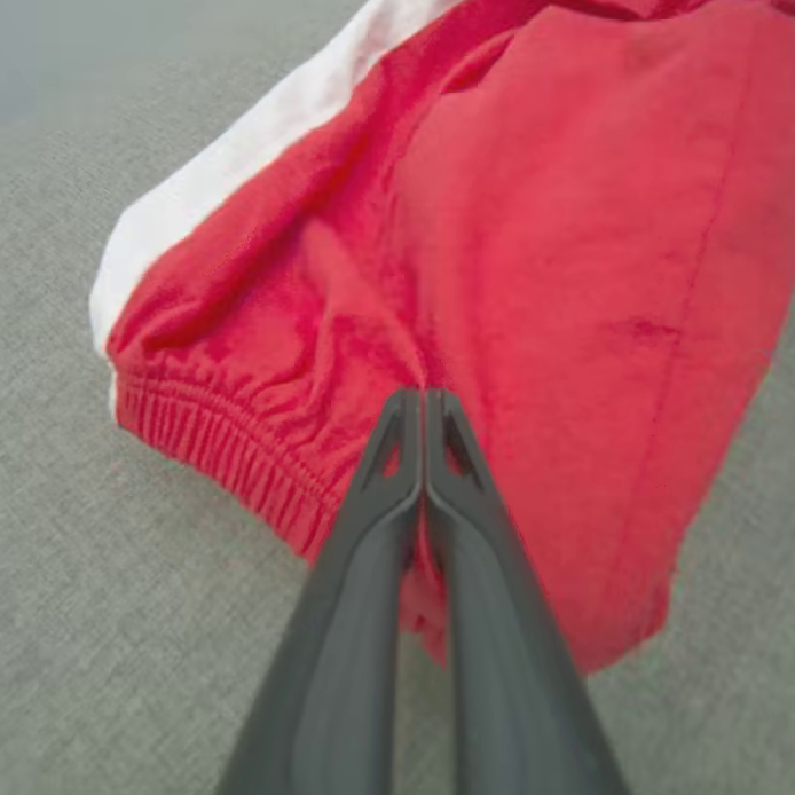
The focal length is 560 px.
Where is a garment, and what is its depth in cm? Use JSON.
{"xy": [488, 219], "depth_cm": 14.3}
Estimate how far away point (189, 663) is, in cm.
12.6
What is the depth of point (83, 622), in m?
0.131
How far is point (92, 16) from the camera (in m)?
0.526
